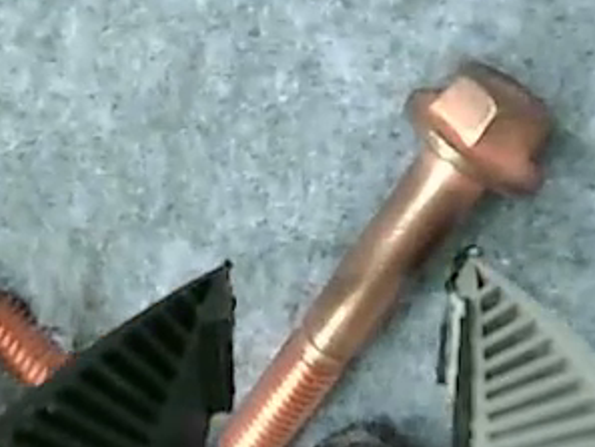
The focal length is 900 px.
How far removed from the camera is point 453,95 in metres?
0.11

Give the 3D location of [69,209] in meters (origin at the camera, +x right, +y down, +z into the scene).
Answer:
(-0.034, -0.002, 0.134)

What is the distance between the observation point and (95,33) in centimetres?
12.2

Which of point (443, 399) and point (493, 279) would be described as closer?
point (493, 279)

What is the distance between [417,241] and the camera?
0.397 ft

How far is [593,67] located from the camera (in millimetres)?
120

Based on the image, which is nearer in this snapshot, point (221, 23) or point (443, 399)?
point (221, 23)

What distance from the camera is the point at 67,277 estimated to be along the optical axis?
0.456ft

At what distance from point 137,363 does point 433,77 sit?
2.12 inches

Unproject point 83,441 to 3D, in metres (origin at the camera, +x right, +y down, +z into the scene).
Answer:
(-0.023, 0.023, 0.098)

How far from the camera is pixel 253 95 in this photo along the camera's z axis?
0.409 ft

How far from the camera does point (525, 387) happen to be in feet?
0.34

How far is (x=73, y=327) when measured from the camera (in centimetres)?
14.3

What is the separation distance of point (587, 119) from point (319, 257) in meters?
0.04

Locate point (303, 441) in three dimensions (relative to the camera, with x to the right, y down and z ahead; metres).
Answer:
(0.001, 0.035, 0.149)

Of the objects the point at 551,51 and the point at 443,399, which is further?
the point at 443,399

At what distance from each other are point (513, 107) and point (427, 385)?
51 millimetres

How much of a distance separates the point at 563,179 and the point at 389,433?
0.159 feet

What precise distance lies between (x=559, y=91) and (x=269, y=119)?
40 millimetres

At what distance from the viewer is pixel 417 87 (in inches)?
4.83
